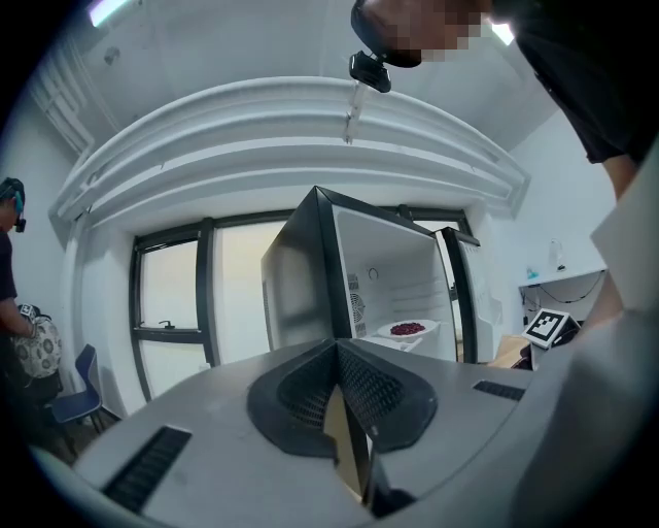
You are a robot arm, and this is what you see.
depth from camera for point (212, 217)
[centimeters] 100.4 cm.
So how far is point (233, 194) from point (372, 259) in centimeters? 94.0 cm.
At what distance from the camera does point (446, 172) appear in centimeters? 111.7 cm.
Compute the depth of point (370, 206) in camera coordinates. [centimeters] 23.1 cm.
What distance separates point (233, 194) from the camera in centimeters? 84.4 cm.
